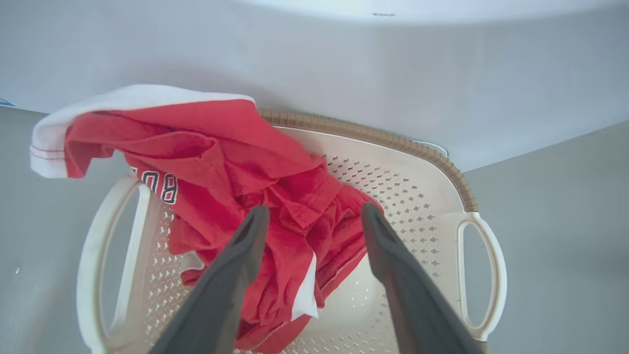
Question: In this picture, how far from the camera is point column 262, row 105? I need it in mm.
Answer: Its depth is about 175mm.

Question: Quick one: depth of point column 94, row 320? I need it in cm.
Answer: 13.8cm or so.

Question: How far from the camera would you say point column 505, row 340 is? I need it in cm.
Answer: That's 36.9cm.

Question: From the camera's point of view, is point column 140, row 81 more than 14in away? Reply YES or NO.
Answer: NO

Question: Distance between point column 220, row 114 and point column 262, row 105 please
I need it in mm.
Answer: Estimated: 33mm.

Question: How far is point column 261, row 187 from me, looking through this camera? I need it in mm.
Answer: Estimated at 184mm.

